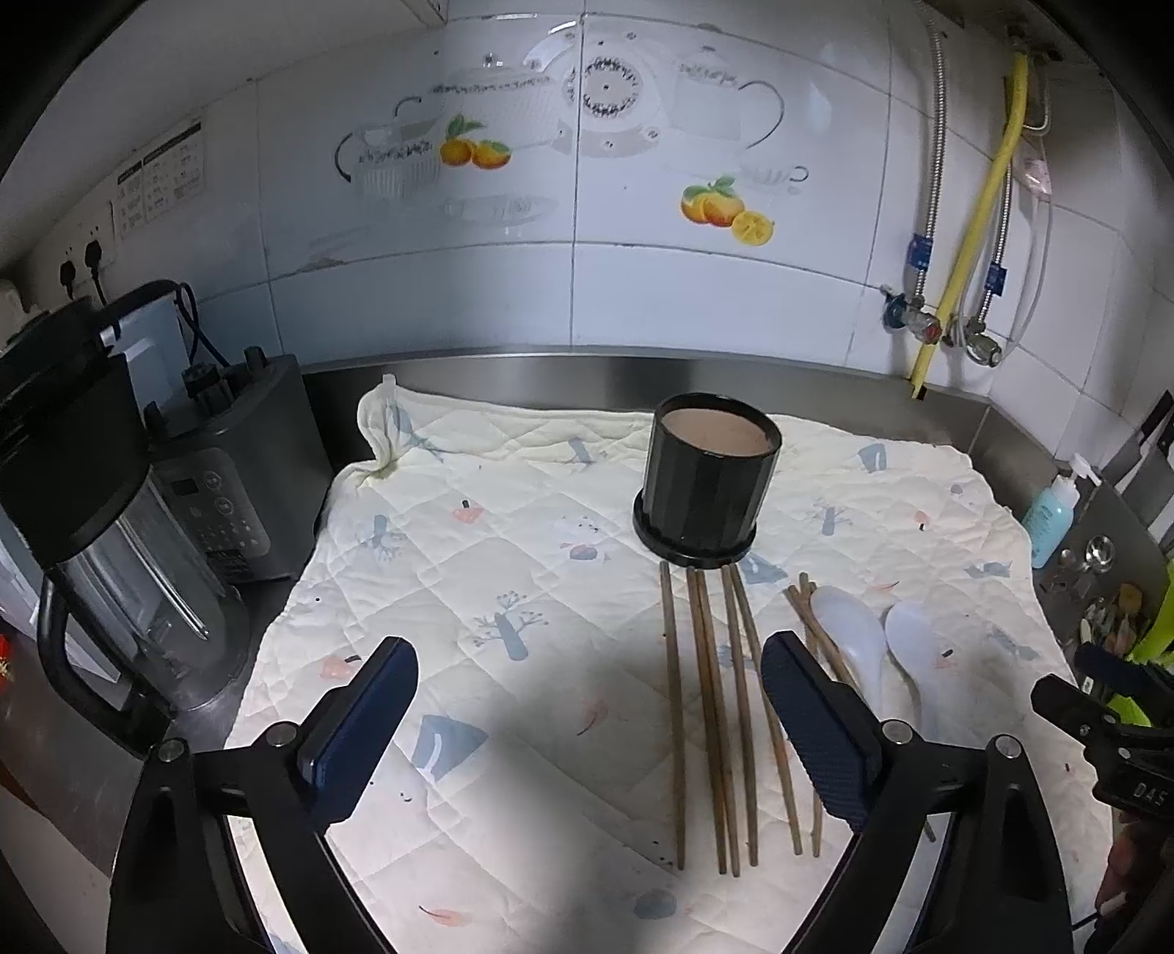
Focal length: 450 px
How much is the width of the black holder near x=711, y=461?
9.6 centimetres
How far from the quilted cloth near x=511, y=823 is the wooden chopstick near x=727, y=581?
24.3 centimetres
